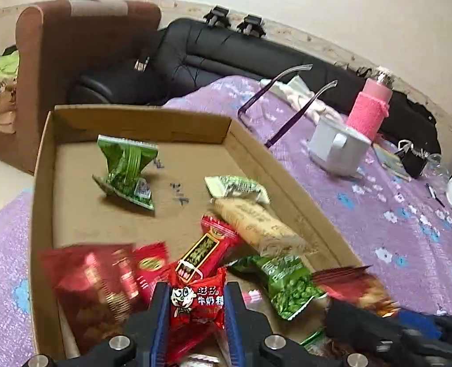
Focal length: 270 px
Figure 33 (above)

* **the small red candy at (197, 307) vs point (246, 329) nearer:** point (246, 329)
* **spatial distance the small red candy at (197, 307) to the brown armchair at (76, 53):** 135.1 cm
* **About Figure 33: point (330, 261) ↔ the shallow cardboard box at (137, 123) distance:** 22.9 cm
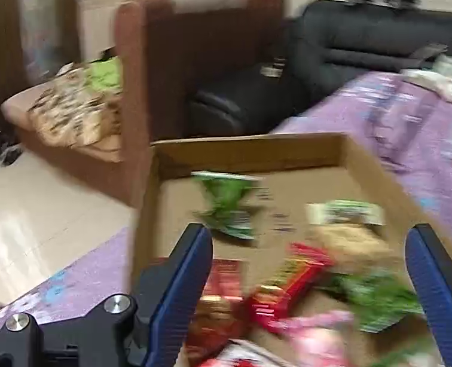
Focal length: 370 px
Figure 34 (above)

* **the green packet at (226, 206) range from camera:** 28.6 cm
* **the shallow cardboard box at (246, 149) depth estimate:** 37.1 cm
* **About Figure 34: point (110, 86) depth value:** 202.7 cm
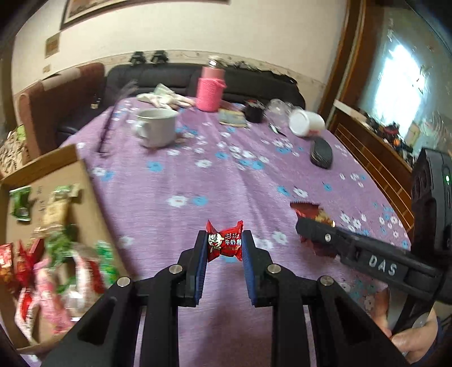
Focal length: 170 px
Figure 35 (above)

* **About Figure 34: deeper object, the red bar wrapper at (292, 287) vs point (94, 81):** point (94, 81)
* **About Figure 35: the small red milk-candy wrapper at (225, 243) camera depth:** 11.9 cm
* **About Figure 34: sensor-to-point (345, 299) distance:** 22.9 cm
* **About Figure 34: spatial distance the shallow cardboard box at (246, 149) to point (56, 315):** 24.0 cm
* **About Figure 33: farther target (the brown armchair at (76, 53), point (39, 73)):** the brown armchair at (76, 53)
